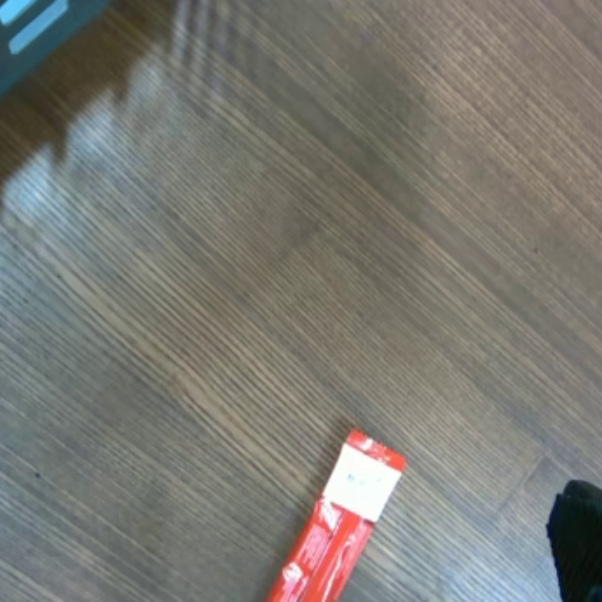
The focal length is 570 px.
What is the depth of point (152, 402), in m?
0.243
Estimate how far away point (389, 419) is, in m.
0.266
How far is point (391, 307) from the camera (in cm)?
26.9
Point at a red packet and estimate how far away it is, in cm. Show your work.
Position in the image: (367, 472)
Edges: (306, 527), (359, 554)
Span in pixels = √((359 - 306)² + (554 - 527)²) = 59 px
True span ≈ 2.8 cm
Distance = focal length × true span / span in pixels = 570 × 2.8 / 59 = 27.1 cm
